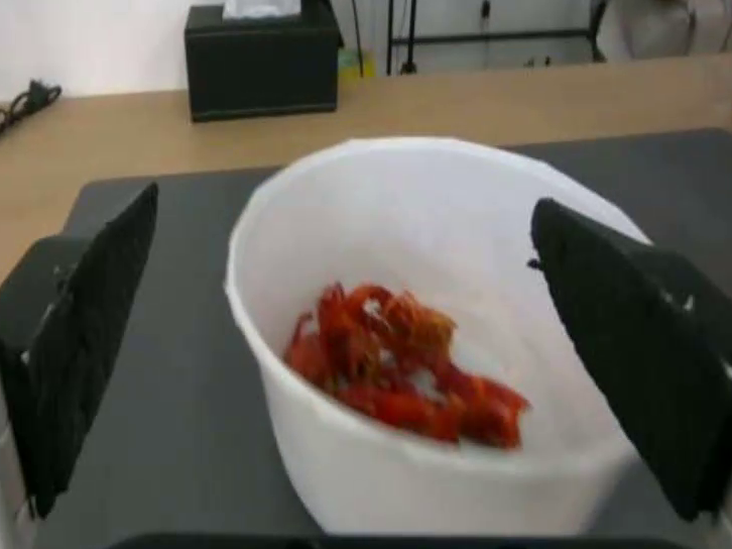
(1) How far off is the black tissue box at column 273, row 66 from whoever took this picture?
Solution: The black tissue box at column 273, row 66 sits about 64 centimetres away.
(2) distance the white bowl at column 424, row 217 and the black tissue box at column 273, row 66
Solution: roughly 35 centimetres
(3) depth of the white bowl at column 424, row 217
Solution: Around 35 centimetres.
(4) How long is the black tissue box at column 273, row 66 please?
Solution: Somewhere around 19 centimetres.
